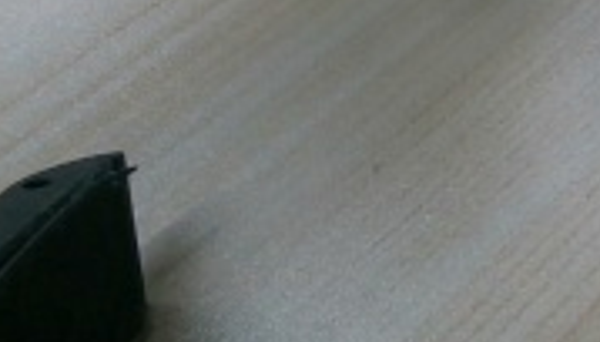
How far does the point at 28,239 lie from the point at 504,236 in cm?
5.9

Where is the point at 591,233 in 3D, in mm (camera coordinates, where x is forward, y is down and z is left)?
(97, 9, -40)

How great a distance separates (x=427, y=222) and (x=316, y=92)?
0.03m

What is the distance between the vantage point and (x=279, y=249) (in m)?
0.10

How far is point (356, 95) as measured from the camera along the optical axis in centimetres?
11.1

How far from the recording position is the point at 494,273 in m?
0.10

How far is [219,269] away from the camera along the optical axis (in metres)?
0.10

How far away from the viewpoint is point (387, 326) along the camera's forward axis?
3.80 inches

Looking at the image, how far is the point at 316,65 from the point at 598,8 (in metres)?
0.05

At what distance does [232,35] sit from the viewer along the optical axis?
11.8 centimetres

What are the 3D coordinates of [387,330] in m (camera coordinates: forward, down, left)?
(0.096, 0.021, -0.012)

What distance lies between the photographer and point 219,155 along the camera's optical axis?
110 millimetres

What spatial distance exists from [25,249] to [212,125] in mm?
47

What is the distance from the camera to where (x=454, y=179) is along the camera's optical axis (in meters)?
0.10

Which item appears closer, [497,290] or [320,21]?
[497,290]

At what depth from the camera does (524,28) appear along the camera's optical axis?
111 millimetres

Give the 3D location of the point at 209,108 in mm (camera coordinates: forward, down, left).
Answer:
(113, -10, 13)

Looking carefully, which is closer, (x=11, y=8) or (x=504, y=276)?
(x=504, y=276)

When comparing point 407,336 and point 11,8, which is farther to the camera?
point 11,8

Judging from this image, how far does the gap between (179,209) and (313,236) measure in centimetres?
2.0

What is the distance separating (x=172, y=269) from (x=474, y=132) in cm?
4.7
